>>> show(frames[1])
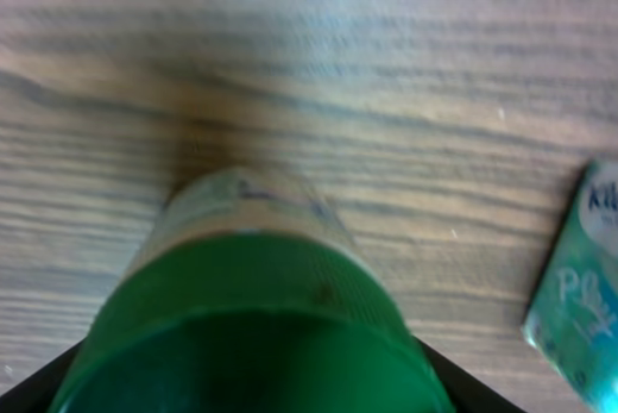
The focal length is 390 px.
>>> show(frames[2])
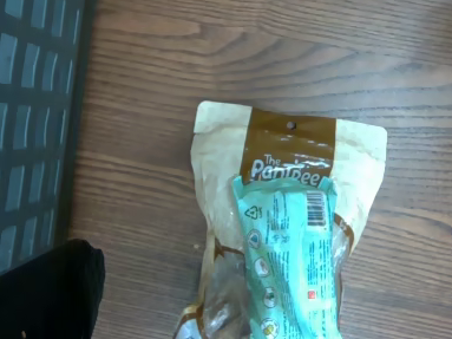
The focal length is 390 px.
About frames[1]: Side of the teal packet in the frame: right.
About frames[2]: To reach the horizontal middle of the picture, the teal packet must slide left.
